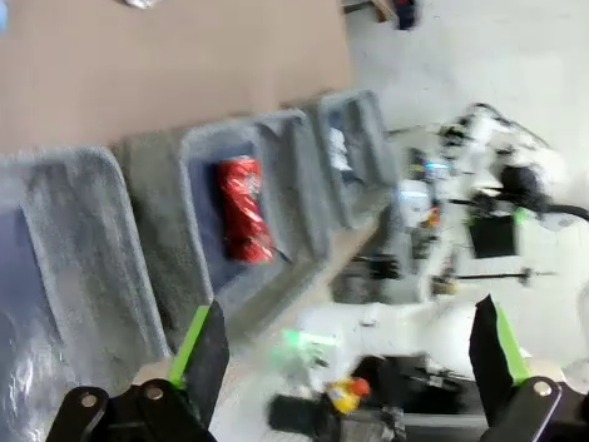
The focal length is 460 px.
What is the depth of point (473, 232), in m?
2.855
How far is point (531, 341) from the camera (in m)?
3.631
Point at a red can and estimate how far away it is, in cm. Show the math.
Pixel: (248, 237)
Edges: (236, 158), (253, 263)
Size in the image = sqrt((253 - 236)**2 + (263 - 158)**2) = 106 px
Actual size ~ 12.4 cm
Depth = focal length * actual size / size in the image = 460 * 12.4 / 106 = 53.8 cm
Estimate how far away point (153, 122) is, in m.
0.443
